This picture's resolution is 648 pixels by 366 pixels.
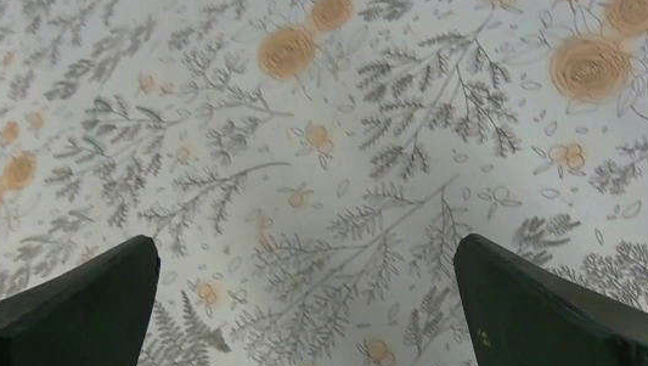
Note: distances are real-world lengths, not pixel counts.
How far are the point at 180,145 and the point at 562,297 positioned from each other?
0.966ft

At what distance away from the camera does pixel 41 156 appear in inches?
15.19

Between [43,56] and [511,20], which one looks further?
[43,56]

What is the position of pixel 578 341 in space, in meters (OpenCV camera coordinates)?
(0.040, 0.025, 0.084)

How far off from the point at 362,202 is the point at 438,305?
2.78 inches

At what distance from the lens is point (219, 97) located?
354mm

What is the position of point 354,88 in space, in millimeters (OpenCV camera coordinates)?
(19, -59, 328)

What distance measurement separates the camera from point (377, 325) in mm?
283

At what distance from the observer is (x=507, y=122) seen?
29.4cm

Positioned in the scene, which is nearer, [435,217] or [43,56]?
[435,217]

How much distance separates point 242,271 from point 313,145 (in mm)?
88

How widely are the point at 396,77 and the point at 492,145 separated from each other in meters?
0.072

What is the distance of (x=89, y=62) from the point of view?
1.310 feet

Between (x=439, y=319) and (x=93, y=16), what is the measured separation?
1.136ft

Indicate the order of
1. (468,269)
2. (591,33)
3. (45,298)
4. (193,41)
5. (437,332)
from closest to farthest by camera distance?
1. (45,298)
2. (468,269)
3. (437,332)
4. (591,33)
5. (193,41)

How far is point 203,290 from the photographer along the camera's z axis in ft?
1.043

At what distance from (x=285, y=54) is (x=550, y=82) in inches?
6.45

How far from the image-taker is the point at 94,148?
14.69 inches

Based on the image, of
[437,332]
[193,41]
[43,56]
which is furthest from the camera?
[43,56]

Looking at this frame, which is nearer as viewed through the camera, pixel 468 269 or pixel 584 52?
pixel 468 269

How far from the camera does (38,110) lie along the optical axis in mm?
401

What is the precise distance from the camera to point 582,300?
9.8 centimetres

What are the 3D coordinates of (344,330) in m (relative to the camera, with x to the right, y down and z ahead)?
(0.011, 0.080, 0.287)
